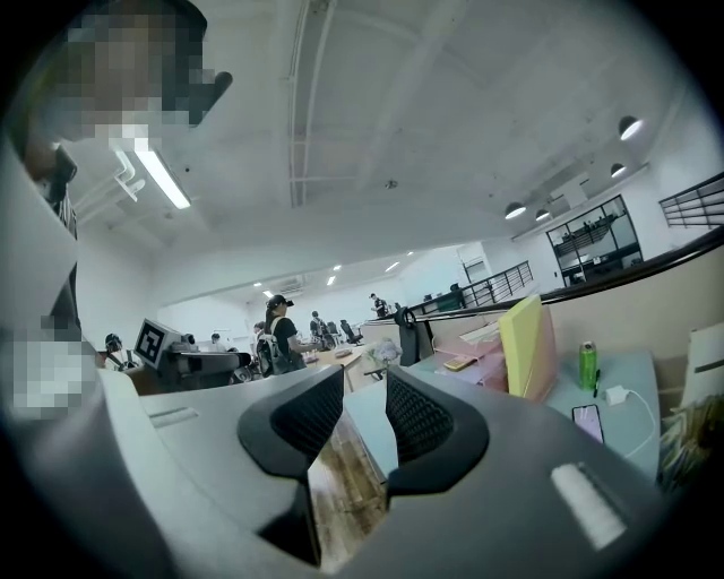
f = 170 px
1. Please determine how far apart the spot at (375,165) and the spot at (232,148) are. Answer in metres. Round it. Use a full sentence.
Measured in 3D, the distance from the spot at (375,165) to the spot at (232,148) is 2.3 meters.
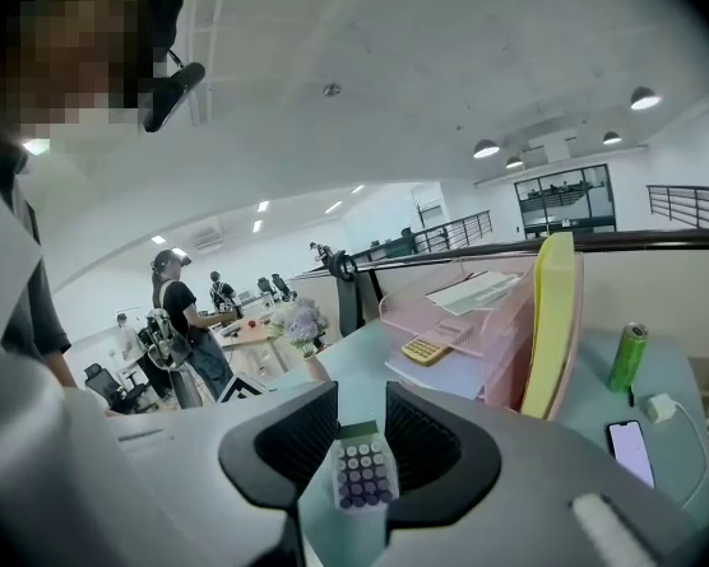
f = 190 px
2. Please determine how far apart the spot at (249,195) and the spot at (325,142) are. Answer in metres. Round it. Use a full sentence.
Measured in 3D, the distance from the spot at (249,195) to the spot at (325,142) is 1.5 meters.
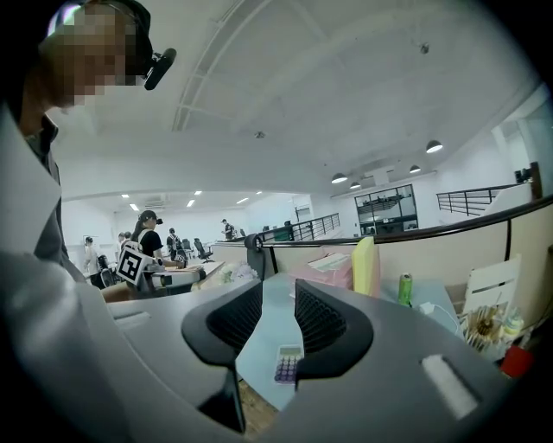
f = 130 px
3. Please determine how far apart the spot at (318,174) and the spot at (232,176) are. Answer in metres. Round it. Use a full sentence.
Measured in 3D, the distance from the spot at (318,174) to the spot at (232,176) is 4.3 meters.
